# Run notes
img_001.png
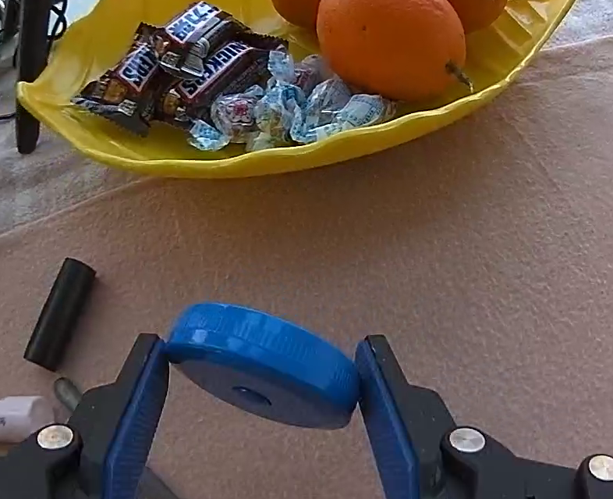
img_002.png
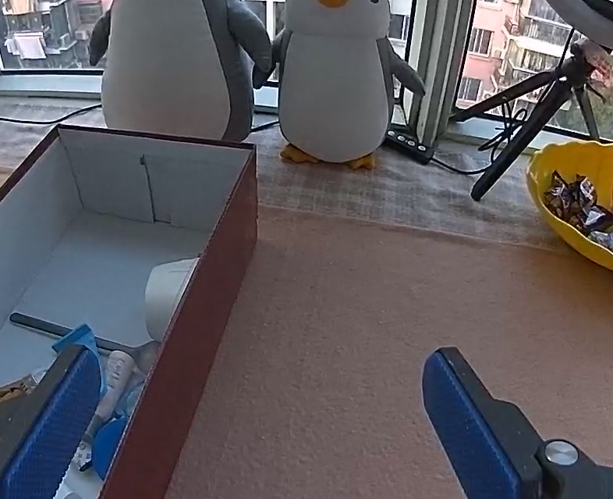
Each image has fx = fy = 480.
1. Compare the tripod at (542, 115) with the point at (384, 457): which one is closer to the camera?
The point at (384, 457).
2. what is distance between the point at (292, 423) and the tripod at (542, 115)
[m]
0.388 m.
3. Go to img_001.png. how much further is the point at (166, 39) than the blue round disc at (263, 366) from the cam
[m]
0.136 m.
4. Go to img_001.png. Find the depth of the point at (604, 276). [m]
0.184 m.
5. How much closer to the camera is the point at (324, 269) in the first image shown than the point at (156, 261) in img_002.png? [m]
0.209 m.
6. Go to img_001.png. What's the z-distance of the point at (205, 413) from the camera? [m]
0.178 m.
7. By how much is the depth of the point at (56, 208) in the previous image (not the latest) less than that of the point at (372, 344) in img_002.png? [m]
0.129 m.
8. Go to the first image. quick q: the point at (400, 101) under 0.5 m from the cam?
Yes.
